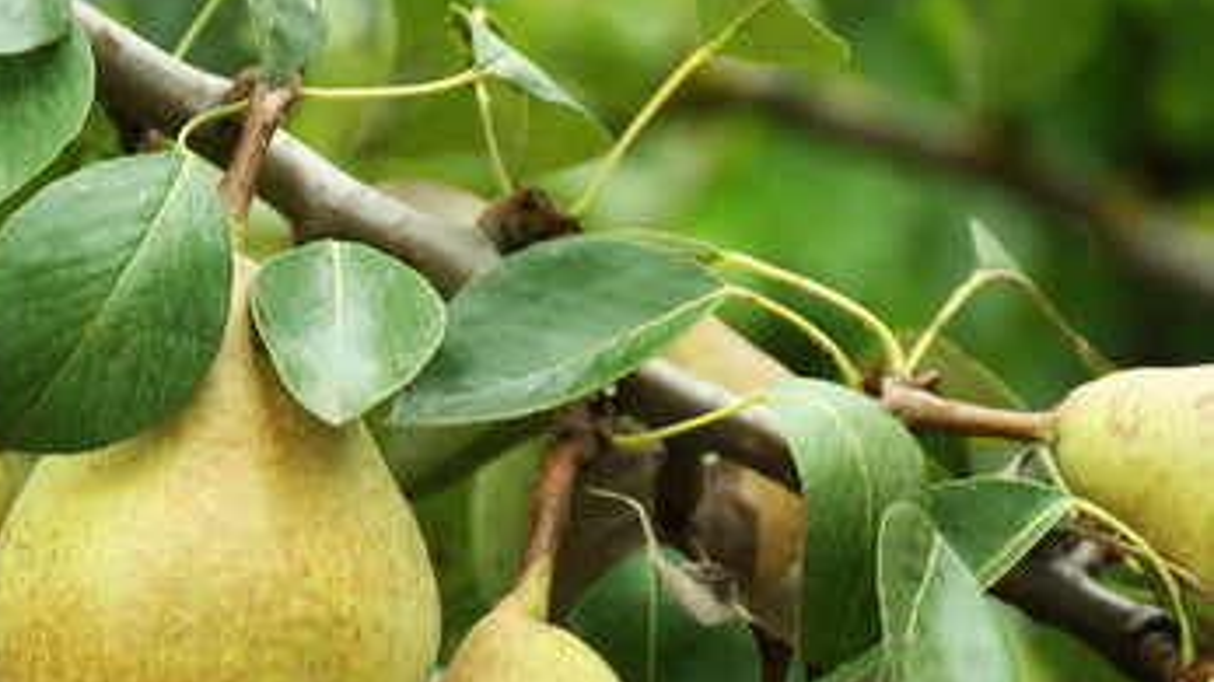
**Question:** How far is the pear stem at (253, 145) from me, looking through this camera?
**Answer:** About 56.9 cm.

**Question:** what is distance of the surface at (330, 547) to the camera
**Answer:** About 53.5 cm.

**Question:** Quick one: depth of the surface at (1194, 547)?
**Answer:** About 57.9 cm.

**Question:** Is the surface at (166, 613) more distant from the camera than 90 cm?
**Answer:** No.

**Question:** What's the straight distance from the pear stem at (253, 145) over to the surface at (1194, 547)?
**Answer:** About 16.3 cm.

